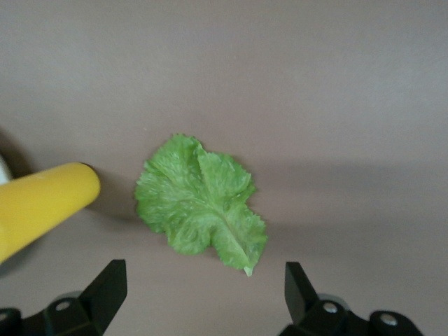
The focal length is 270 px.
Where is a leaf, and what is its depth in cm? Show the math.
Position in the image: (193, 192)
Edges: (142, 173), (265, 233)
Size in pixels = √((265 - 142)² + (233 - 173)²) = 137 px
Actual size ≈ 14.5 cm
Distance = focal length × actual size / size in pixels = 270 × 14.5 / 137 = 28.6 cm
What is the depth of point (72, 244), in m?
0.30
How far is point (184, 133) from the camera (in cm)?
27.8
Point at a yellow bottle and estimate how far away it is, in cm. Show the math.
Position in the image: (39, 199)
Edges: (21, 178), (54, 227)
Size in pixels = √((54 - 21)² + (227 - 178)²) = 59 px
Actual size ≈ 4.3 cm
Distance = focal length × actual size / size in pixels = 270 × 4.3 / 59 = 19.7 cm
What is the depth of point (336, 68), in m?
0.27
